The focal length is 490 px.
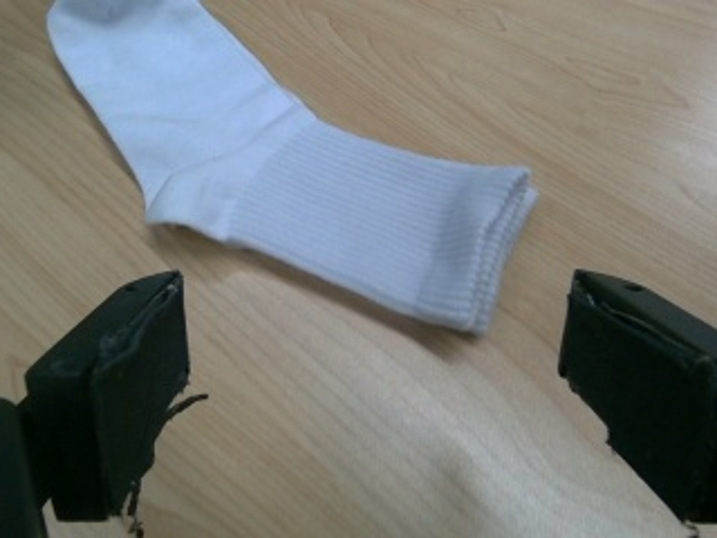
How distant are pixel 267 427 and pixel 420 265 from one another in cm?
7.9

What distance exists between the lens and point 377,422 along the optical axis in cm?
16.5

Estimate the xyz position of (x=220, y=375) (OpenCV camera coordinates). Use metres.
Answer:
(-0.050, 0.039, 0.174)

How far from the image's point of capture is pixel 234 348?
179 mm

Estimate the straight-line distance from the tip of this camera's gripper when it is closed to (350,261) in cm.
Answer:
7.3

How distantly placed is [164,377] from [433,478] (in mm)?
104

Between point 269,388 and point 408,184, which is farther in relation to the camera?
point 408,184

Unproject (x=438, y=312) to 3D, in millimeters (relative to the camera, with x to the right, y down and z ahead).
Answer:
(26, 15, 165)

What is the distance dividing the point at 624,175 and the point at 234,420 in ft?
0.622

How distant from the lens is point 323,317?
7.28 inches

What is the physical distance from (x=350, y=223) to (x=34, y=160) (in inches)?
6.50

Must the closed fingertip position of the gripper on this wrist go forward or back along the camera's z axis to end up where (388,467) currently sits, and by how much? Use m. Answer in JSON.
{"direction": "forward", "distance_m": 0.045}

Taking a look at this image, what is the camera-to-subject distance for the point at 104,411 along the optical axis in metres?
0.064

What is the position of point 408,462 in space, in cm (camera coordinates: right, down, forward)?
(1.6, 6.3, 15.8)

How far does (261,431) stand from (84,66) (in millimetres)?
214

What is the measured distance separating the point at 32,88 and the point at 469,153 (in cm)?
23.9

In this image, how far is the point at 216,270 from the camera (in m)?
0.196

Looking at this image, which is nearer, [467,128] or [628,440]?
[628,440]

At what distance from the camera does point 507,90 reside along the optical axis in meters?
0.246

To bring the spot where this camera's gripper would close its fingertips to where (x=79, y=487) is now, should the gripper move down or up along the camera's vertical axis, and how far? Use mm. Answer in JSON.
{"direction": "down", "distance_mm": 24}

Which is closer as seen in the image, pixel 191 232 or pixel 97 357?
pixel 97 357

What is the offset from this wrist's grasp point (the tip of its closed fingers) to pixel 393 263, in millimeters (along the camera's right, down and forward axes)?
(10, -8, 70)

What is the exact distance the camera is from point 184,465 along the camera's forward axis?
159 millimetres

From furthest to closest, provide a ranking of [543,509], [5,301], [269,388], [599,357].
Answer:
1. [5,301]
2. [269,388]
3. [543,509]
4. [599,357]

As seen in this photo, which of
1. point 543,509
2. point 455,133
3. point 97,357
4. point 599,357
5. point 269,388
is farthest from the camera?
point 455,133

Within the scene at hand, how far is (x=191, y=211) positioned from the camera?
186 mm

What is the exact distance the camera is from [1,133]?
0.242 metres
